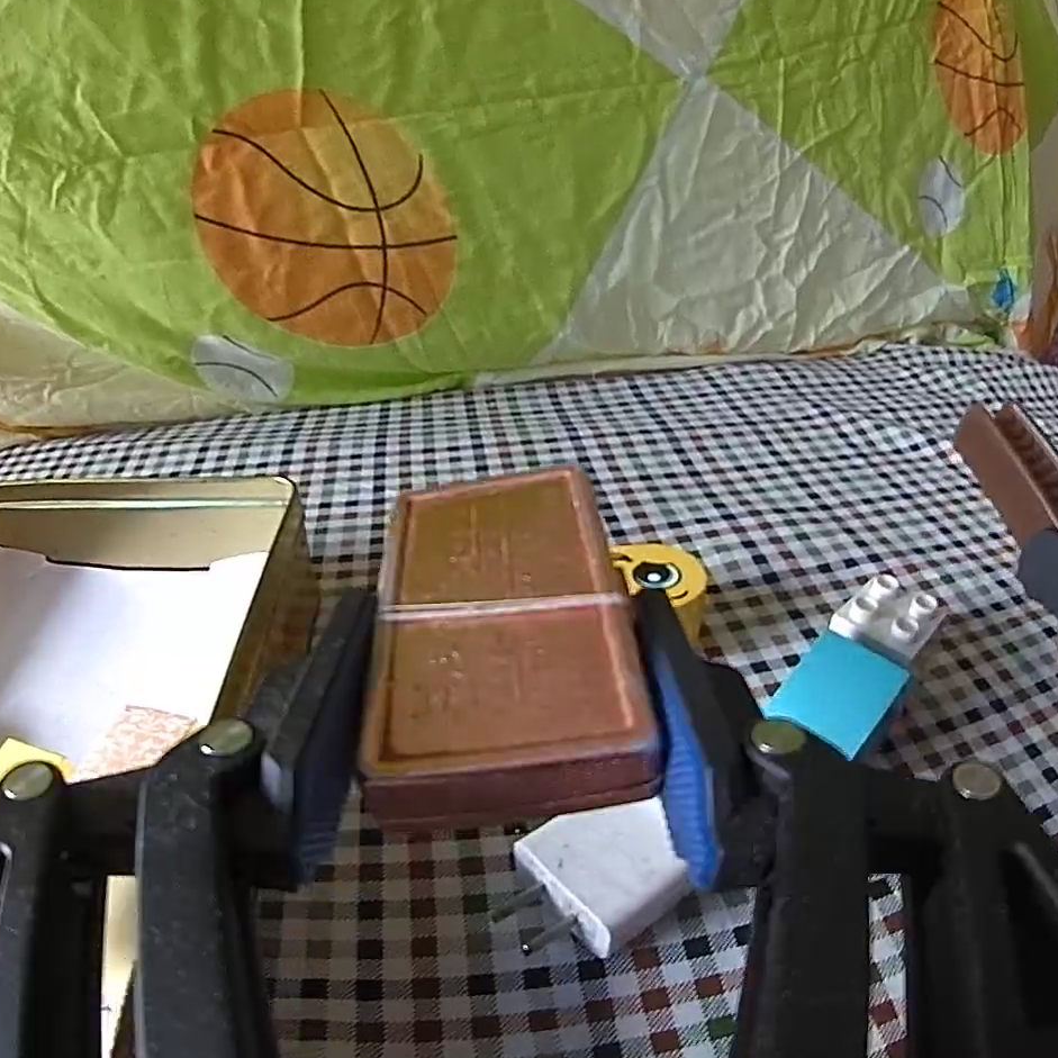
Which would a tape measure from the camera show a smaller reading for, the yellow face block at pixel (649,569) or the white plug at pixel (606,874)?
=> the white plug
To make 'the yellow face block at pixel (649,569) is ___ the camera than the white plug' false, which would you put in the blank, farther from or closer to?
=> closer to
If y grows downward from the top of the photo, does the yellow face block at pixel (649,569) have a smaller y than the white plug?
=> yes
